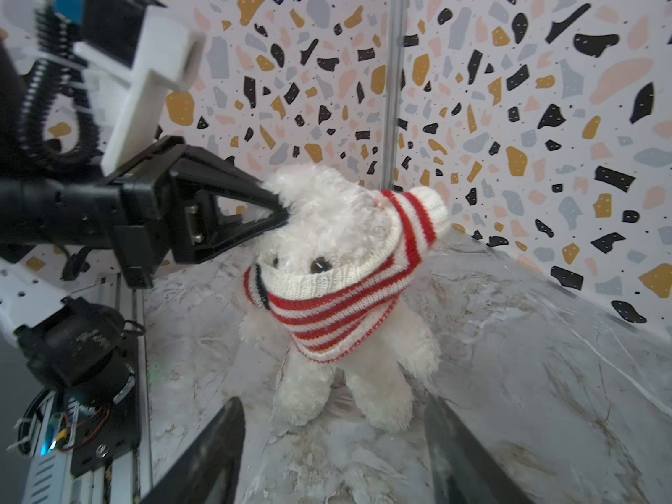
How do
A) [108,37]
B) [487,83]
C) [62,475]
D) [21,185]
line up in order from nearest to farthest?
1. [108,37]
2. [21,185]
3. [62,475]
4. [487,83]

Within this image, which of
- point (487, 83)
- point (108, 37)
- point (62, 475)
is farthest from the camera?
point (487, 83)

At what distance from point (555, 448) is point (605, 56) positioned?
0.534 m

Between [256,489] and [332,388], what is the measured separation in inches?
5.47

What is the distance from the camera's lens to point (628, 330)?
1.554 ft

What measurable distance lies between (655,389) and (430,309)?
0.307m

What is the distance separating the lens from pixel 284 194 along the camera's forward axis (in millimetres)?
189

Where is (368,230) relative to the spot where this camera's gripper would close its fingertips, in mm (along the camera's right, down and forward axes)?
(23, -63, 94)

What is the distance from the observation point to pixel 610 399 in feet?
1.271

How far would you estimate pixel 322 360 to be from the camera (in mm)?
226

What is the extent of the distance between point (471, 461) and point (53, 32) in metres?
0.237

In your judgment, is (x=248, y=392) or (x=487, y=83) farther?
(x=487, y=83)

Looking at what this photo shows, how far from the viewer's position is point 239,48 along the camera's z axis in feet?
1.932

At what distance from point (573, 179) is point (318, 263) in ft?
1.859

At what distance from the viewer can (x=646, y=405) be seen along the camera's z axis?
1.245 feet

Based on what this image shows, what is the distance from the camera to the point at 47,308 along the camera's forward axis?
32.7 centimetres

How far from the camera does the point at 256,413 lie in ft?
1.276

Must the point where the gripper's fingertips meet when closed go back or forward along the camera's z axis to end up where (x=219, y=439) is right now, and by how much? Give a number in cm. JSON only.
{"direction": "back", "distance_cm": 2.0}

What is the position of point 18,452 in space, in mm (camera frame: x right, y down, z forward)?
(-404, 239, 361)

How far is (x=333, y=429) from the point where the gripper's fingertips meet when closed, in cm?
32.0

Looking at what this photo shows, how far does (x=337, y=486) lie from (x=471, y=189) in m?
0.634

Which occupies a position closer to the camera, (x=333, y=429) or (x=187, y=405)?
(x=333, y=429)

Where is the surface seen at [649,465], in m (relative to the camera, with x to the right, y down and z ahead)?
(0.358, 0.228, 0.328)

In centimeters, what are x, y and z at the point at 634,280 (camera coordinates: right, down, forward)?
(51.0, 4.6, 48.6)

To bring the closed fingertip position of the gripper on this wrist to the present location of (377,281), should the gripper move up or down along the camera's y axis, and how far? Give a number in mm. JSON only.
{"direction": "up", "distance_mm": 30}

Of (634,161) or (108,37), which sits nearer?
(108,37)

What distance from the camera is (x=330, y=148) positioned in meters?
0.790
